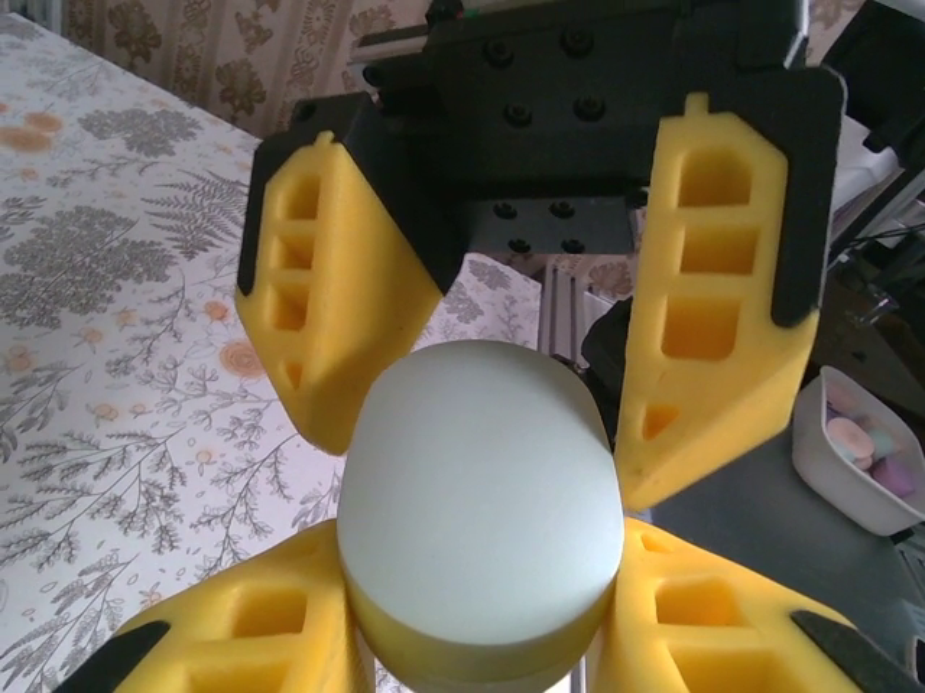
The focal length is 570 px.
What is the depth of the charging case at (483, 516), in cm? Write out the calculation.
Real size ~ 3.8 cm
Edge pixels: (337, 516), (622, 516)
Size in pixels = 622 - 337 = 285 px
Depth = focal length * real size / size in pixels = 570 * 3.8 / 285 = 7.6 cm
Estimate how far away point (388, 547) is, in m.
0.070
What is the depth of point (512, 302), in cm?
69.1
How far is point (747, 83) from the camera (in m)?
0.086
